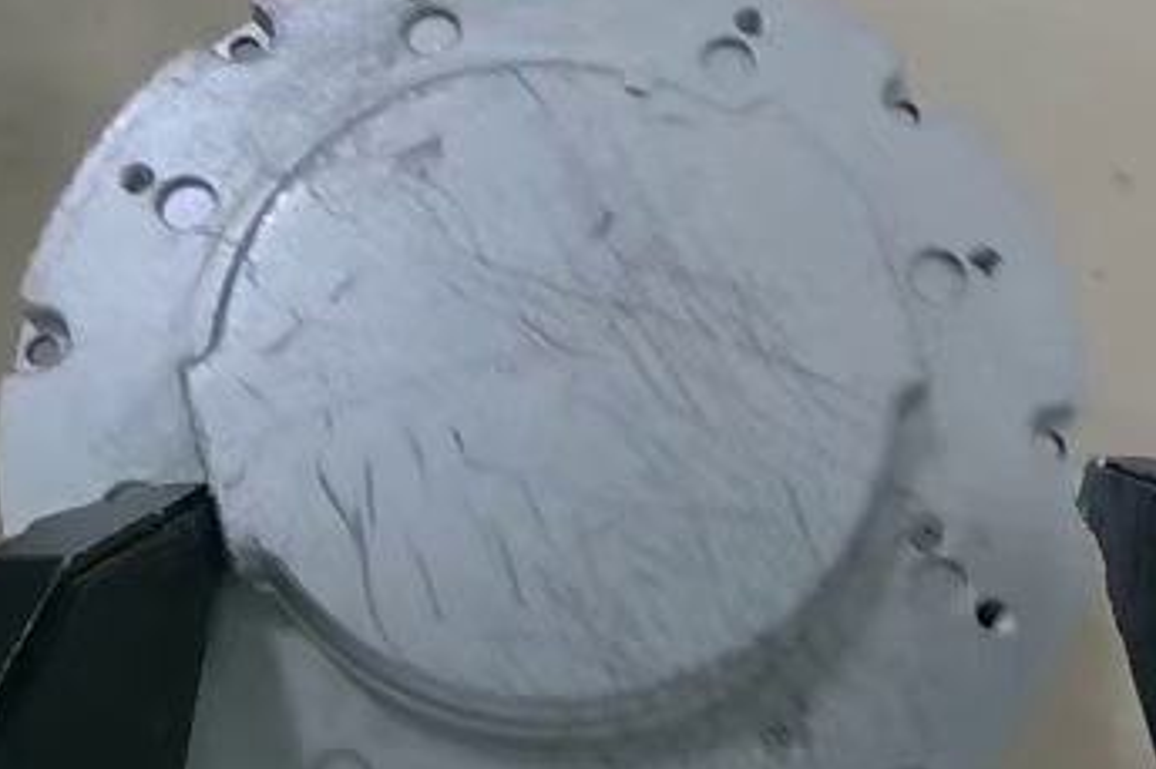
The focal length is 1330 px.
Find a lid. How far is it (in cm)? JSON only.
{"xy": [549, 475], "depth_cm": 9.7}
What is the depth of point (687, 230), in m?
0.10
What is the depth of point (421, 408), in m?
0.10
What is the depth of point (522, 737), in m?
0.09
